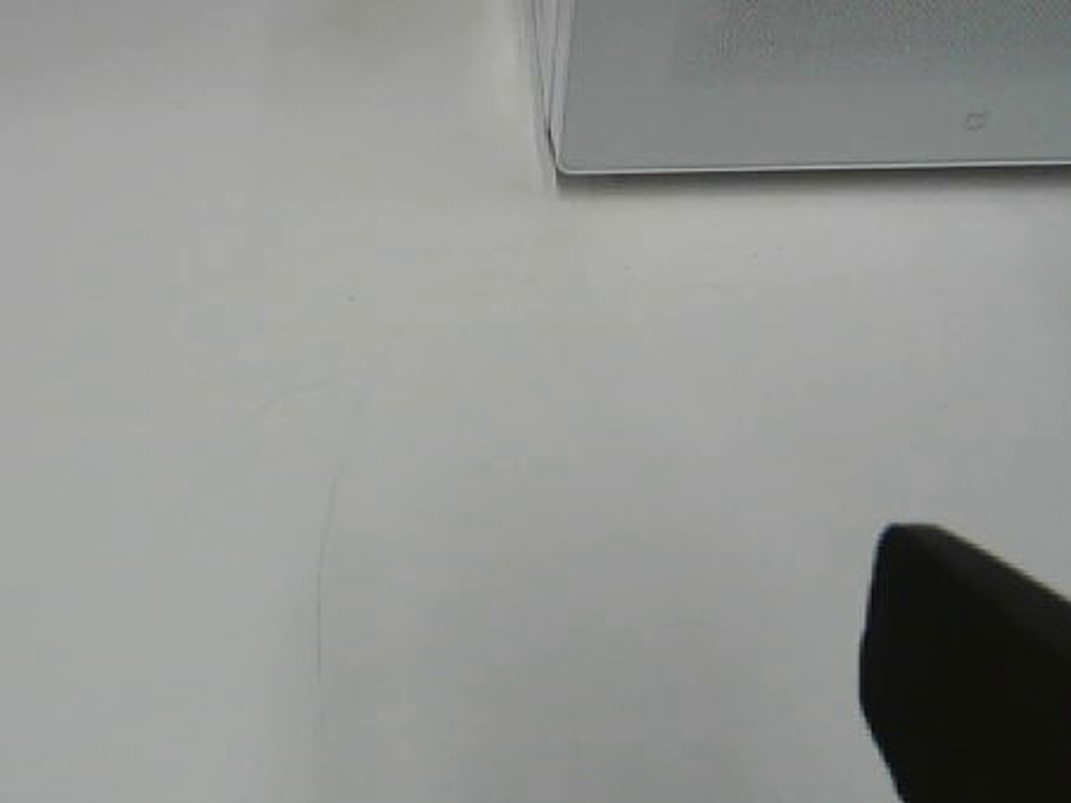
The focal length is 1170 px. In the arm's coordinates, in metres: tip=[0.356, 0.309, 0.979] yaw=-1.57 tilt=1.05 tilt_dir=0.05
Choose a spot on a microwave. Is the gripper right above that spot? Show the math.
Microwave: pixel (751, 8)
Where the gripper would land: below the picture
Error right in the picture ≈ 0.127 m
Error up in the picture ≈ 0.356 m
Picture right, in the arm's axes = (cos(yaw), sin(yaw)) = (cos(-1.57), sin(-1.57)) = (0.001, -1.000)
Picture up, in the arm's axes = (-sin(yaw), cos(yaw)) = (1.000, 0.001)
Move = error right × picture right + error up × picture up = 0.127 × (0.001, -1.000) + 0.356 × (1.000, 0.001) = (0.356, -0.127) m
Target = tip + move = (0.356, 0.309) + (0.356, -0.127) = (0.712, 0.182) m
Distance to move = √(0.356² + (-0.127)²) = 0.378 m
Lined up (within 0.02 m)? 0.378 ≥ 0.02, so no
